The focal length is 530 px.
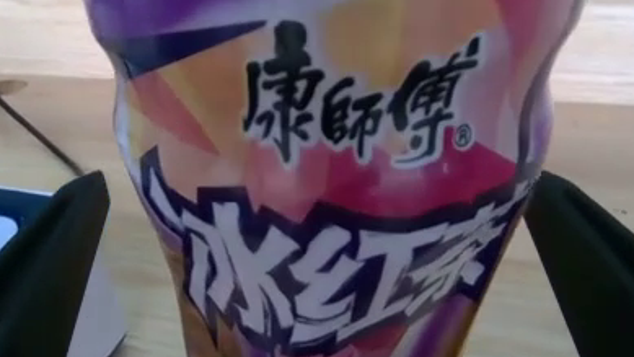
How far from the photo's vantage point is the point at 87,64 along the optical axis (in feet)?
1.64

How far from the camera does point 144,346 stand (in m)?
0.21

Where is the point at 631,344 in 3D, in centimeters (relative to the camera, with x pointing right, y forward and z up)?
(4.9, 8.5, -2.6)

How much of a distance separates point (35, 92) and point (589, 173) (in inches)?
17.62

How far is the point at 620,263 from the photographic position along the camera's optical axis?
9.3cm

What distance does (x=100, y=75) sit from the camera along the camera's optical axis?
1.645 feet

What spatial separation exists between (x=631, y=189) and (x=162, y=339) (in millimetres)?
266

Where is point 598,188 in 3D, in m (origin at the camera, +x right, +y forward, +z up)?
(0.159, 0.313, -0.006)

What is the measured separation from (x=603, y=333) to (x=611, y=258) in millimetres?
13

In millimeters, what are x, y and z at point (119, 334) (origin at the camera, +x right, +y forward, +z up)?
(-77, 200, -61)

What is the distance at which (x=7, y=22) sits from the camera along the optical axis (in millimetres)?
493

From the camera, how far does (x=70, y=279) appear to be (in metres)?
0.09

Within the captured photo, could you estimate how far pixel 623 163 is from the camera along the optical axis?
0.34 m

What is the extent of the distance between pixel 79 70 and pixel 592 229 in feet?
1.66

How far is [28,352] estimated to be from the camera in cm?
7.6

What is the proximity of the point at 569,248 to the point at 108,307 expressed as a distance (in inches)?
6.20

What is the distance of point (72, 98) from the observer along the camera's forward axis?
45.9 cm

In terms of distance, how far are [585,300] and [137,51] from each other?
3.40 inches
